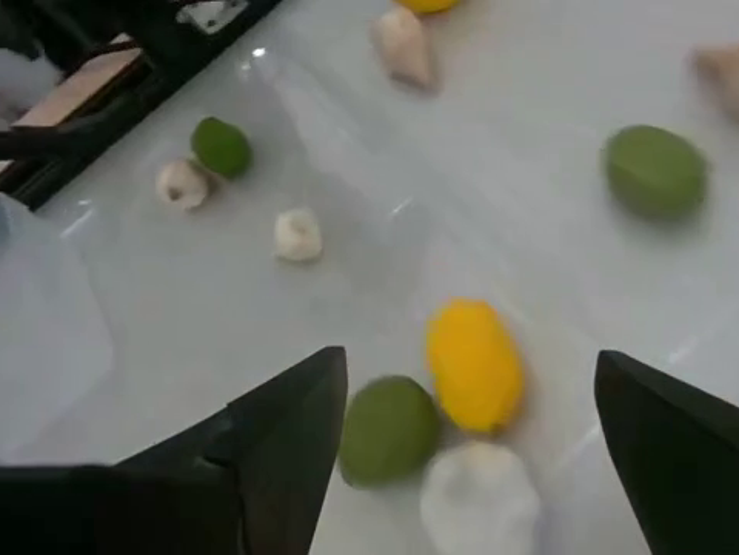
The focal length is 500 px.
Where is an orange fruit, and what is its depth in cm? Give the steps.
Location: (471, 366)
Endpoints: (458, 297), (495, 434)
Span in pixels = sqrt((495 - 458)**2 + (434 - 297)**2) = 142 px
True span ~ 7.0 cm
Distance from the camera = focal length * true span / span in pixels = 500 * 7.0 / 142 = 24.6 cm
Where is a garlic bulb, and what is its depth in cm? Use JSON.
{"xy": [476, 492], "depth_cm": 21.1}
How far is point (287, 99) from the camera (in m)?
0.438
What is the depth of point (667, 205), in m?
0.256
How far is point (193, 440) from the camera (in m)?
0.064
